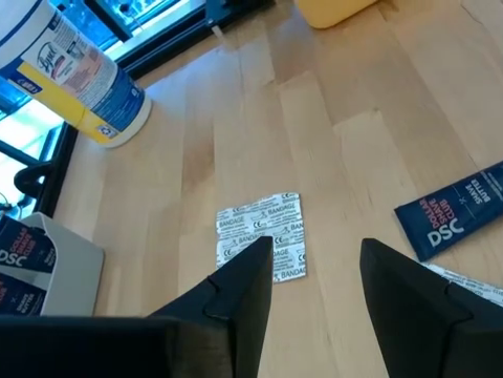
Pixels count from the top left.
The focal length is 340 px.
**Question:** If you read the photo like a line of English text, does the dark blue tube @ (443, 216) come after or before the middle?
**Answer:** After

**Question:** Which way should the dark blue tube be pushed to move it toward the nearest side edge of the photo, left or right?
**Answer:** Right

